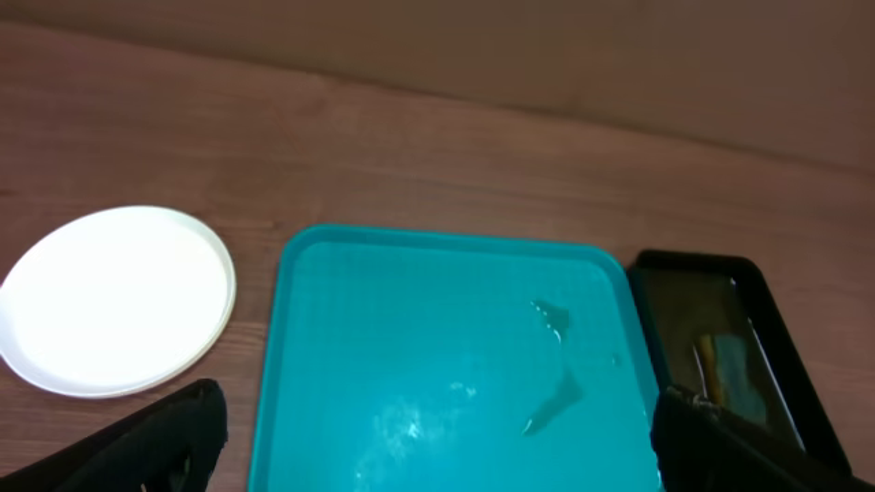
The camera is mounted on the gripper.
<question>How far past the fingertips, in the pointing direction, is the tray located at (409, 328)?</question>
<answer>approx. 31.2 cm</answer>
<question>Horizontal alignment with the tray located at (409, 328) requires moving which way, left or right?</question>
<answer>left</answer>
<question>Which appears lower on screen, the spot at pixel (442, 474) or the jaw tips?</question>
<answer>the spot at pixel (442, 474)</answer>
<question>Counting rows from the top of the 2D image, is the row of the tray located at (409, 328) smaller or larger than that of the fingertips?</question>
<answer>smaller</answer>
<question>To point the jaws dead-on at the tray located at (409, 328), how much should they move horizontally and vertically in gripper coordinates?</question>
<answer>left: 3.3 cm / down: 21.1 cm</answer>
